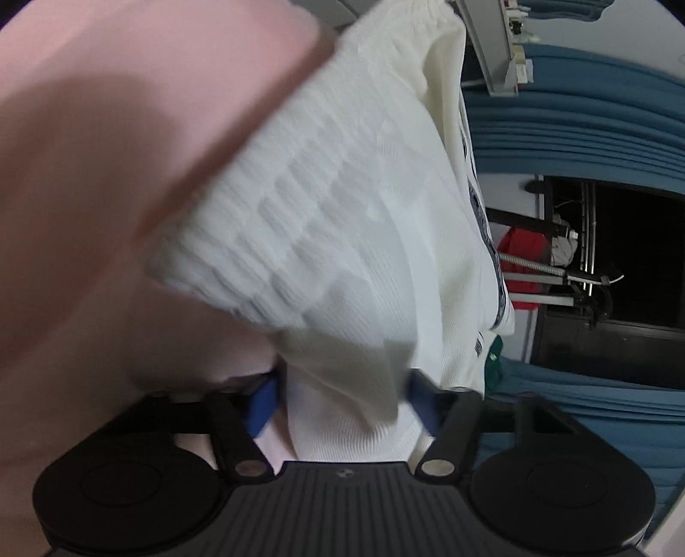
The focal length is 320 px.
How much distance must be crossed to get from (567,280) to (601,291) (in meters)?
0.165

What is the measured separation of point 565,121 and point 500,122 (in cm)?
42.0

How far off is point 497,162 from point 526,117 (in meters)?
0.366

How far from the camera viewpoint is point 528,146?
4.892ft

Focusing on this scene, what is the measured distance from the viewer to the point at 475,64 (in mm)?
1470

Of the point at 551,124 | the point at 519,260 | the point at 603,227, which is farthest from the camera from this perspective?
the point at 603,227

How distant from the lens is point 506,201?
5.635 feet

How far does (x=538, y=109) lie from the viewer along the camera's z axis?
1400 mm

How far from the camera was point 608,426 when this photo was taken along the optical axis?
140.2 cm

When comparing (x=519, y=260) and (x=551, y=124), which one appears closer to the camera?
(x=519, y=260)

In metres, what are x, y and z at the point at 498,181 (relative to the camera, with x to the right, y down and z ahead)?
(0.926, -0.722, 1.716)

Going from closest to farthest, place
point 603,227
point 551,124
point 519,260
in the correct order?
point 519,260, point 551,124, point 603,227

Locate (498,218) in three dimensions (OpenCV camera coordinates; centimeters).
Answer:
(49.5, -26.4, 94.9)

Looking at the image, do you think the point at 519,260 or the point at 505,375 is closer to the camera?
the point at 519,260

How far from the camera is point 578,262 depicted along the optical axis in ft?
6.675

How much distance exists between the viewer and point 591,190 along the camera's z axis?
177.7 cm

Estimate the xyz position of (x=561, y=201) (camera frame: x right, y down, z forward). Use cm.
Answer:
(169.3, -77.6, 205.0)

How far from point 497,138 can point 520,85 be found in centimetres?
42.0

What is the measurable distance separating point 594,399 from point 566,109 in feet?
5.698

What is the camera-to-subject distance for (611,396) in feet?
4.454

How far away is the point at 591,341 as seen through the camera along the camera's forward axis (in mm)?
1636

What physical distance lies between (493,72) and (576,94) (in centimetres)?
69.2
